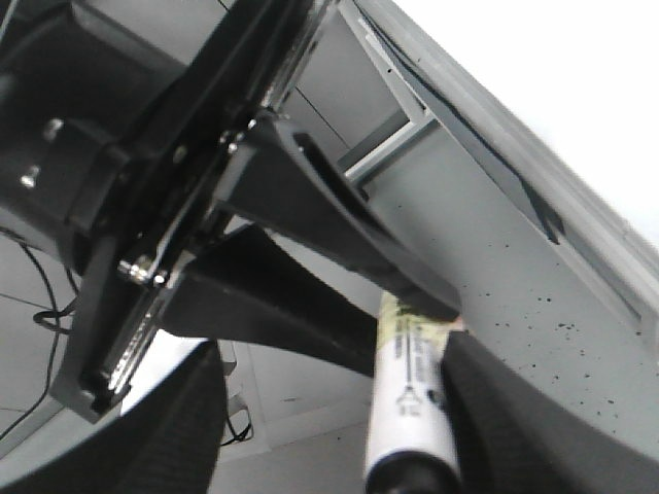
Depth to the spot at pixel (643, 74), please. Reply in plain English.
From where the picture was taken, the spot at pixel (643, 74) is about 19.6cm away.
I'd like to know the distance between the spot at pixel (615, 70) and the spot at pixel (489, 434). Reply in plain English.
The vector from the spot at pixel (615, 70) to the spot at pixel (489, 434) has a length of 18.1cm.
What's the distance from my viewpoint to the spot at pixel (615, 70)? Reply in plain English.
In this image, the depth of the spot at pixel (615, 70) is roughly 20.7cm.
What distance separates the spot at pixel (403, 14) from the spot at pixel (436, 344)? Reply in plain English.
The segment joining the spot at pixel (403, 14) and the spot at pixel (436, 344) has a length of 27.9cm.
From the camera, how far is the spot at pixel (345, 231)? Reply in plain English.
The camera's distance to the spot at pixel (345, 231) comes out to 13.0cm.
